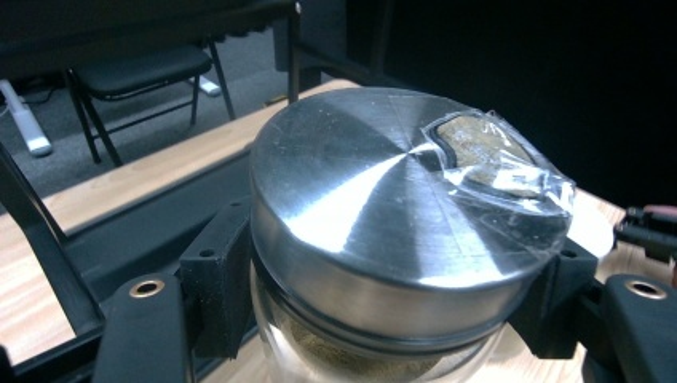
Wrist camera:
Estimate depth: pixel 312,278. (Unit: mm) 61 mm.
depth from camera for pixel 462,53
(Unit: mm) 1069 mm.
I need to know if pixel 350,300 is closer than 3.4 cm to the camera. No.
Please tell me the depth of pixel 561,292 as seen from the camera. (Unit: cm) 7.5 cm.
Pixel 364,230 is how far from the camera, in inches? 2.4 in.
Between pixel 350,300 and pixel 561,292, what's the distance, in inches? 1.9 in.
